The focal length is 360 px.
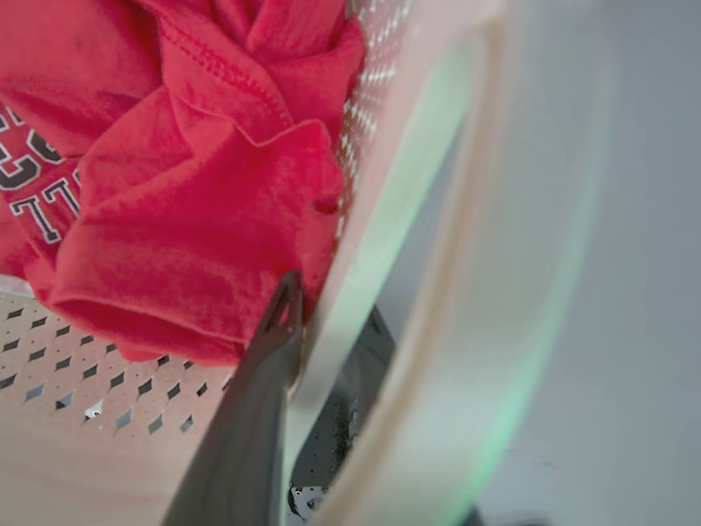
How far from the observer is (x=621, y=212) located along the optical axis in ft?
1.435

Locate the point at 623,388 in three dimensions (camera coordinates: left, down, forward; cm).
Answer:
(-28.7, 13.2, 40.1)

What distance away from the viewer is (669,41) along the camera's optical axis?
37.3 cm

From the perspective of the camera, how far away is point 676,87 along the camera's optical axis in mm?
392

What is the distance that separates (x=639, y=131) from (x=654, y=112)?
2.3cm

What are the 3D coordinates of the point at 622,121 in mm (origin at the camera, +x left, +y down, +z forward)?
(-288, -151, 401)

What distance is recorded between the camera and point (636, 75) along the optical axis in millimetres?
385

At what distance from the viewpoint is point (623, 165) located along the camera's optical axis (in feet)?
1.384

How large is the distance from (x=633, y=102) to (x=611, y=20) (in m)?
0.087

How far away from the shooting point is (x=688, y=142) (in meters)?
0.415

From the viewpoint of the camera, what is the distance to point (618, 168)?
1.384 feet

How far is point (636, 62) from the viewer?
38.1 cm

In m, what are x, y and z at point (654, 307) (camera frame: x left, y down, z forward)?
(-0.337, 0.049, 0.423)

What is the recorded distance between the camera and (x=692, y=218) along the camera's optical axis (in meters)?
0.441
